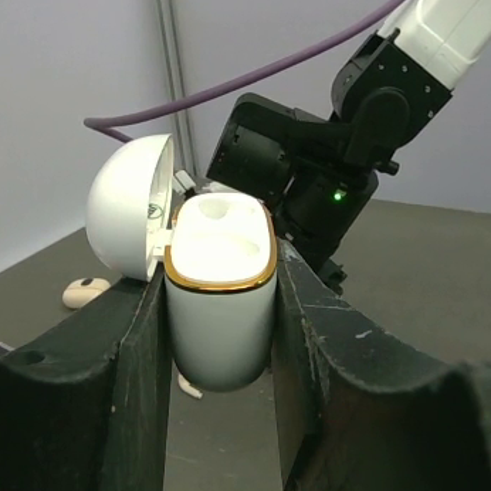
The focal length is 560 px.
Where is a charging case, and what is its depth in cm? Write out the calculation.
Pixel: (216, 251)
Edges: (120, 147), (269, 353)
Size in the image = sqrt((269 - 120)^2 + (353 - 147)^2) = 254 px
True size: about 5.3 cm
Depth = focal length * true size / size in the image = 560 * 5.3 / 254 = 11.7 cm
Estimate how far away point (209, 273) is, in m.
0.109
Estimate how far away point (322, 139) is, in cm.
39.1
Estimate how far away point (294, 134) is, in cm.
39.5
